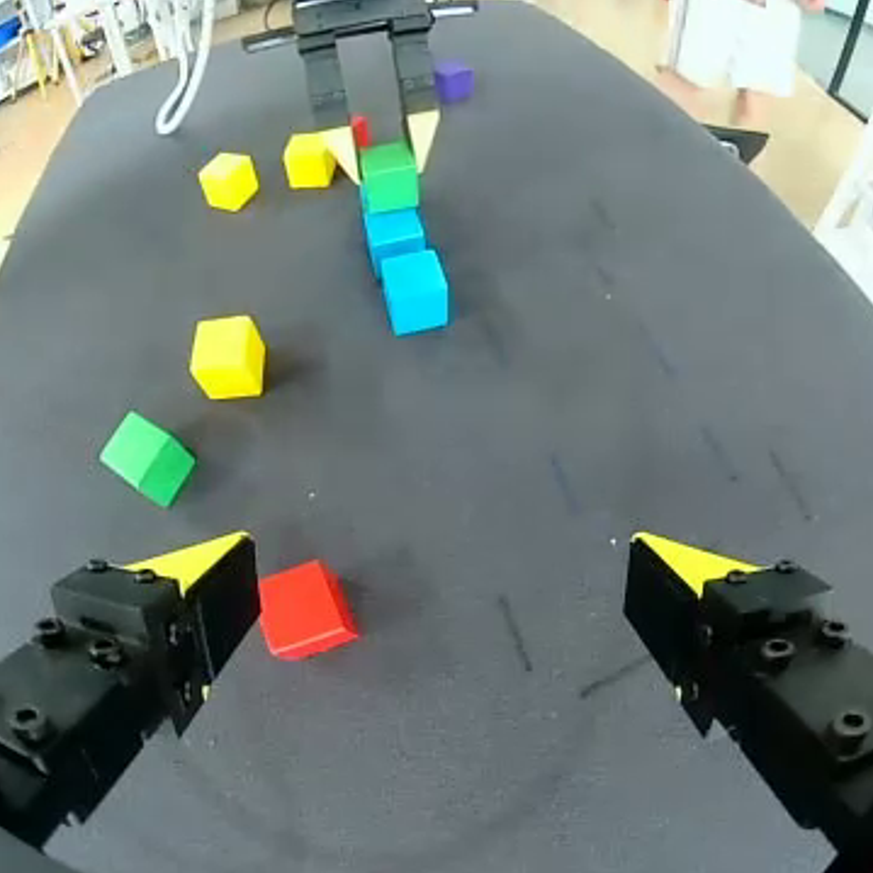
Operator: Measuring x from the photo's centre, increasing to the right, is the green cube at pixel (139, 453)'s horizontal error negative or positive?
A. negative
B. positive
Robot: A
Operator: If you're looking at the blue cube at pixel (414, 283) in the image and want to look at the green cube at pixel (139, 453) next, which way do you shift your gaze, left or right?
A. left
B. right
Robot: A
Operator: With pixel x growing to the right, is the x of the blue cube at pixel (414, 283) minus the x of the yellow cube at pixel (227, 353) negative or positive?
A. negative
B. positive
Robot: B
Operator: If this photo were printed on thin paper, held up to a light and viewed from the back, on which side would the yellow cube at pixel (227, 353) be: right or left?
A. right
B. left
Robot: A
